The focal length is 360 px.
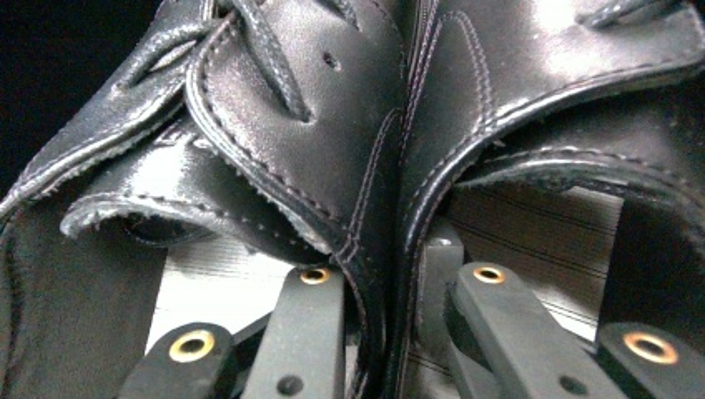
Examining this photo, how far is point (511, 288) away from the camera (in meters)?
0.069

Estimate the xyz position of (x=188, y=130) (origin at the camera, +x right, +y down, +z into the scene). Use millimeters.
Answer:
(-33, -14, 74)

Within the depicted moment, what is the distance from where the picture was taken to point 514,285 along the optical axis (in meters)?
0.070

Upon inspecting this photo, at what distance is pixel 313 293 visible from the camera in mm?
69

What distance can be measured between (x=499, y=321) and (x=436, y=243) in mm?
23

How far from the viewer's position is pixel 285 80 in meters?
0.081

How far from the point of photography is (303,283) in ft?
0.238

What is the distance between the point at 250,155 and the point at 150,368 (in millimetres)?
39

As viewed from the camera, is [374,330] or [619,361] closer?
[619,361]

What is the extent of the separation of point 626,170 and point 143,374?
86 mm

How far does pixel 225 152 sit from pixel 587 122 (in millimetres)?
70

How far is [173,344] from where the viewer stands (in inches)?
2.35

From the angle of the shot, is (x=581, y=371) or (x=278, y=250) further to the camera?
(x=278, y=250)

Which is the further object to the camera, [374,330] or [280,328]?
[374,330]

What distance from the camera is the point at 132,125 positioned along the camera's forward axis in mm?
73

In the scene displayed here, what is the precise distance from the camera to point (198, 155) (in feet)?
0.235

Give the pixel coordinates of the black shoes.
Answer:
[333,125]

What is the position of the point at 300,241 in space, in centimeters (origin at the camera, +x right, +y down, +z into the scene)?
(-1.1, 0.9, 7.8)
